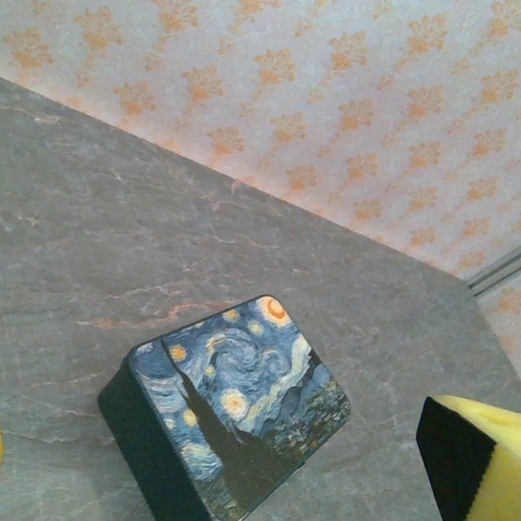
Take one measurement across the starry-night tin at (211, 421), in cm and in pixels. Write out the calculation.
Real span ≈ 18.2 cm
Edges: (128, 464), (322, 365)
Span in the image = √((322 - 128)² + (464 - 365)²) = 218 px
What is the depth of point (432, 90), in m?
0.583
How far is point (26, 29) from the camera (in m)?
0.508
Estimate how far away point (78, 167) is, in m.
0.494
